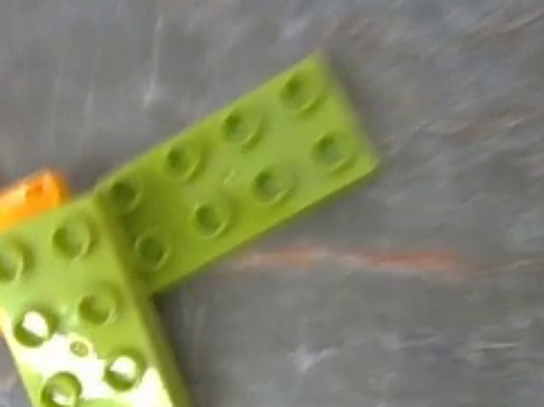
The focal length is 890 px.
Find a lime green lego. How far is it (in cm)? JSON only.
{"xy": [287, 145], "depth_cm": 20.8}
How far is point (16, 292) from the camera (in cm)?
20.1
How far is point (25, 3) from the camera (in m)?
0.24
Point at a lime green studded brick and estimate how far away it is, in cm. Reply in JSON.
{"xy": [75, 313], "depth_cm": 19.7}
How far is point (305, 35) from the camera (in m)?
0.22
